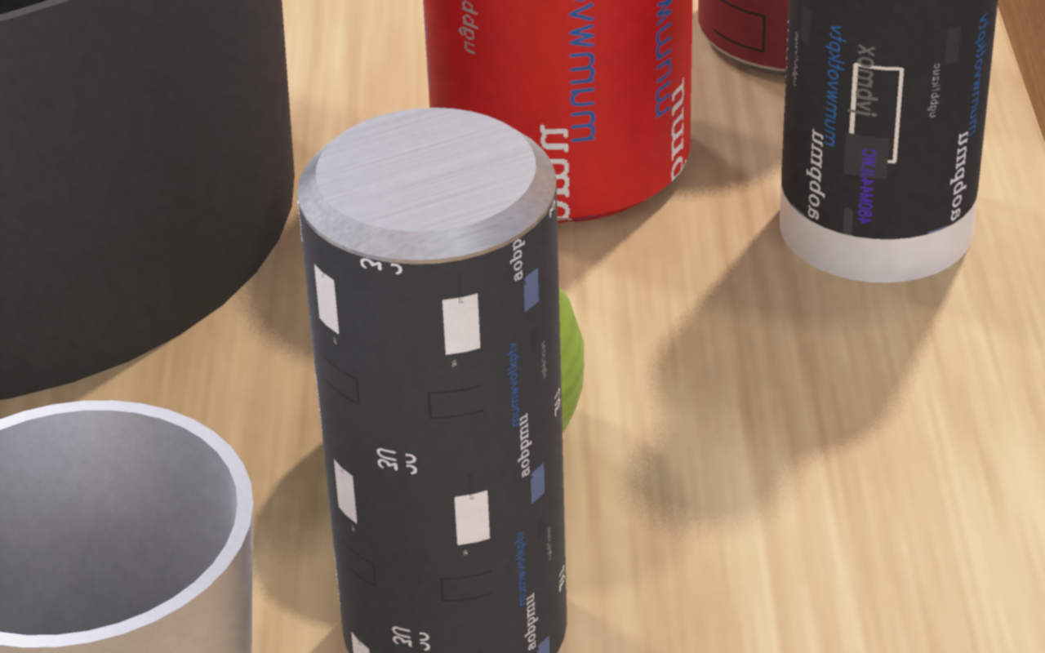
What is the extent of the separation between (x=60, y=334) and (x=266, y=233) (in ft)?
0.25

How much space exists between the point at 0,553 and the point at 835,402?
0.789 feet

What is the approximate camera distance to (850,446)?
0.62 metres

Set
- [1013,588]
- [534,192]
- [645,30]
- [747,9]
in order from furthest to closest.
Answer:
[747,9] → [645,30] → [1013,588] → [534,192]

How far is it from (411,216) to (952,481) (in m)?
0.20

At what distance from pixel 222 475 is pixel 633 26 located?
0.785 feet

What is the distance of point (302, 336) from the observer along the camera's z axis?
668 mm

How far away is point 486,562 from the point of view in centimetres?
52.6

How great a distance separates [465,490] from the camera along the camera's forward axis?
1.681 ft

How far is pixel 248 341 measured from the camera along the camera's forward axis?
667 millimetres

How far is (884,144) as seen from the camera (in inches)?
25.67

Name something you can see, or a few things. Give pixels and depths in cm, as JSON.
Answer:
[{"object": "can", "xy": [439, 381], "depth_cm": 49.3}]

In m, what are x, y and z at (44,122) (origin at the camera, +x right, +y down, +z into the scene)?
(-0.119, -0.051, 0.604)

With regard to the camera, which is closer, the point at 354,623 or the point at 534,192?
the point at 534,192

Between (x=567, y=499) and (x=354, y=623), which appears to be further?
(x=567, y=499)

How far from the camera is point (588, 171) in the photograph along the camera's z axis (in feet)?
2.26

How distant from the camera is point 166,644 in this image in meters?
0.44

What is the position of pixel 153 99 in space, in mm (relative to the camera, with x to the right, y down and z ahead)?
(-95, -59, 623)
